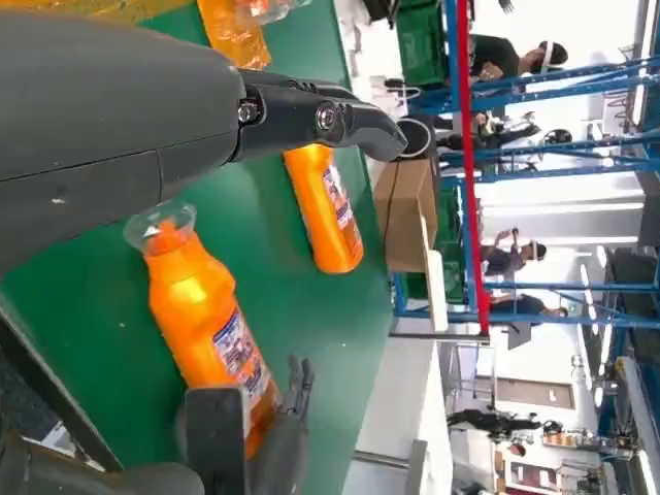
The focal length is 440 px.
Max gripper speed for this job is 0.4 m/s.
1. Check whether the distance from the camera to the spot at (x=202, y=30) exceeds 20 centimetres.
yes
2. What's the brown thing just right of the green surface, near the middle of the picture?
It looks like a cardboard box.
3. Which is at less depth: the spot at (x=226, y=45) or the orange bottle at (x=206, y=325)?
the orange bottle at (x=206, y=325)
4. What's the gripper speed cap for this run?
0.4 m/s
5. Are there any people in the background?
Yes, a few.
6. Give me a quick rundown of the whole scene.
Dark robot arms and grippers are working over a green surface with orange labelled bottles on it. Behind it is a bright indoor workspace with blue metal frames, green crates and a few people. The view is turned on its side.
